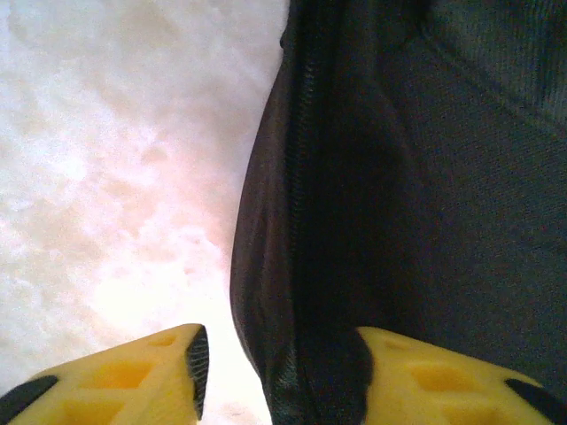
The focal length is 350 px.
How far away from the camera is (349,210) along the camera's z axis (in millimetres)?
204

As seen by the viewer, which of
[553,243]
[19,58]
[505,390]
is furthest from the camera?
[553,243]

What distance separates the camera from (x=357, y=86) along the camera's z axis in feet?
0.643

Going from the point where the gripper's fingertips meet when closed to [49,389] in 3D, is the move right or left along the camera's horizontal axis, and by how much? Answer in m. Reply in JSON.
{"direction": "left", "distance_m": 0.041}

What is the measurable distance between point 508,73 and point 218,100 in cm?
16.1

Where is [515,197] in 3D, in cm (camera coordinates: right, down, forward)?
(14.2, -1.1, 20.6)

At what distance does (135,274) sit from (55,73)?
11.7 centimetres

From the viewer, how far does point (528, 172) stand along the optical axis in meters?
0.202

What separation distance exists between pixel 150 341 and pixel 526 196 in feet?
0.724

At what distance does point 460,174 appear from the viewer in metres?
0.206

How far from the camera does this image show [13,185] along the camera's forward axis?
18.8cm

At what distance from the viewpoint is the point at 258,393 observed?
21.6cm

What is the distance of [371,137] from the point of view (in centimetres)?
20.1

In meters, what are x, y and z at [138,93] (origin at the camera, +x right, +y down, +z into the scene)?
(-0.076, -0.067, 0.190)

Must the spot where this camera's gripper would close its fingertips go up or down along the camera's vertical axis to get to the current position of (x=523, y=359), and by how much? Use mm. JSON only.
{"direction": "down", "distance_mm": 55}

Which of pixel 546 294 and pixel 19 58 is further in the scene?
pixel 546 294

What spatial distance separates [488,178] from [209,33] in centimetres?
18.2

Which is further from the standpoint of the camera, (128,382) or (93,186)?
(93,186)

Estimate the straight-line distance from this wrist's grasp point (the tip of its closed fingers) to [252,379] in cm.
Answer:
13.9

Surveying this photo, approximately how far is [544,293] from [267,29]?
0.749ft

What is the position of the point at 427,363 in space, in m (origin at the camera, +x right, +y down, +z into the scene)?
(0.031, 0.031, 0.071)

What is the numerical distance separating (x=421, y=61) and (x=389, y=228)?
0.323 feet

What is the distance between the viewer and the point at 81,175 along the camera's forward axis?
0.628 ft

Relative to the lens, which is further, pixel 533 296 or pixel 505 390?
pixel 533 296

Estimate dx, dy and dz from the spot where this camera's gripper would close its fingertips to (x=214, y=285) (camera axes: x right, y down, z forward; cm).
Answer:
(-3.8, 0.7, 11.2)

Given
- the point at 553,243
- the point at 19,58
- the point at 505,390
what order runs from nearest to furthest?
the point at 505,390 < the point at 19,58 < the point at 553,243

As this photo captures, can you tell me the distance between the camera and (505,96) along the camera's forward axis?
0.195m
